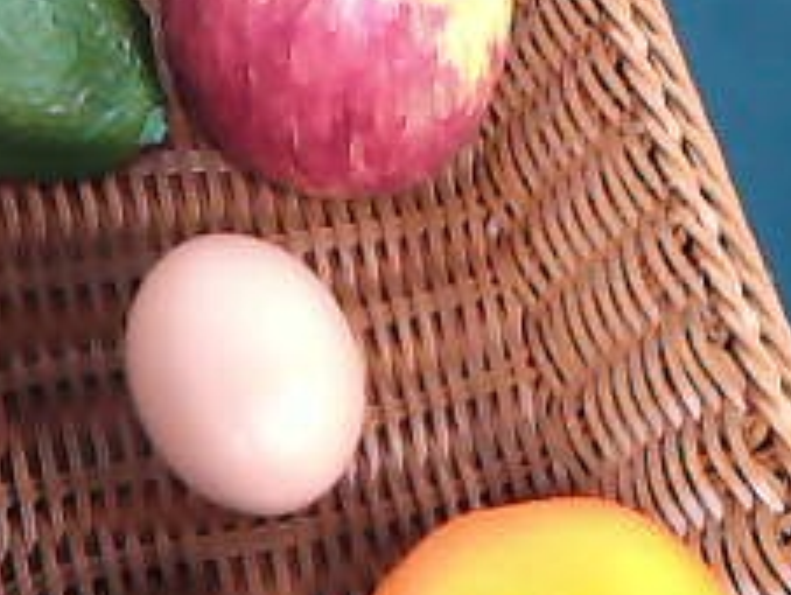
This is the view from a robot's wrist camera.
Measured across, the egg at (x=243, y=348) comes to 4 centimeters.
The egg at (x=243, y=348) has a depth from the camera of 30 centimeters.
